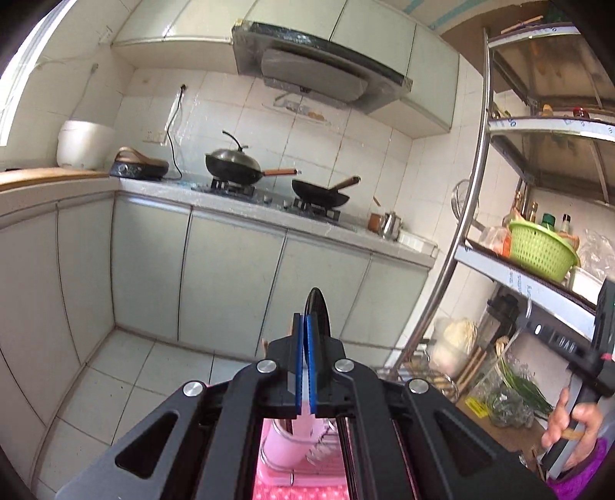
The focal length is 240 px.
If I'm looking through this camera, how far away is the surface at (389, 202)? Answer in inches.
61.6 in.

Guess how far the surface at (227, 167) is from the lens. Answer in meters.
Its depth is about 0.997 m.

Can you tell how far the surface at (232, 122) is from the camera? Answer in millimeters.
It's roughly 1220 mm from the lens.

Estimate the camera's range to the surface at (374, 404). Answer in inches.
2.3 in from the camera.

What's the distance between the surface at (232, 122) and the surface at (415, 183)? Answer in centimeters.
Close to 122.8 cm.

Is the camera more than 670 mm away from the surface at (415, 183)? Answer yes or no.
Yes.

